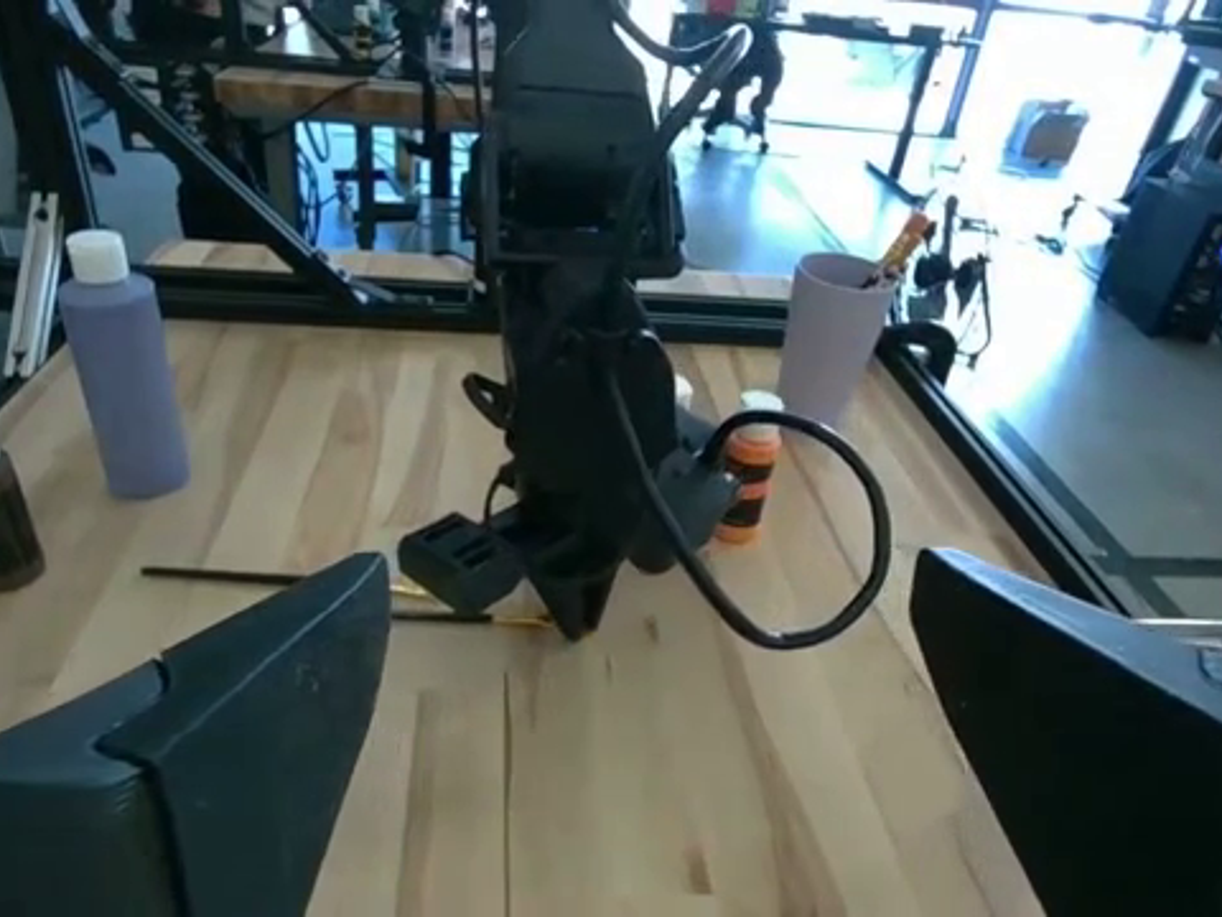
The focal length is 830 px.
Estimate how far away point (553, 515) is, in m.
0.390
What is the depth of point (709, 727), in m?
0.418
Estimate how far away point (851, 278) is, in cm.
63.8
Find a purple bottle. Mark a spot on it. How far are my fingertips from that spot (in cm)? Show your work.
Where the fingertips would meet: at (674, 591), depth ≈ 10.9 cm
Purple bottle: at (108, 296), depth ≈ 45.4 cm
Ahead = object depth − fingertip depth = 45.4 − 10.9 = 34.5 cm
Right of the fingertips ≈ -28.0 cm
Down from the fingertips ≈ -10.3 cm
Straight-line distance = √(ahead² + right² + down²) = √(34.5² + (-28.0)² + (-10.3)²) = 45.6 cm
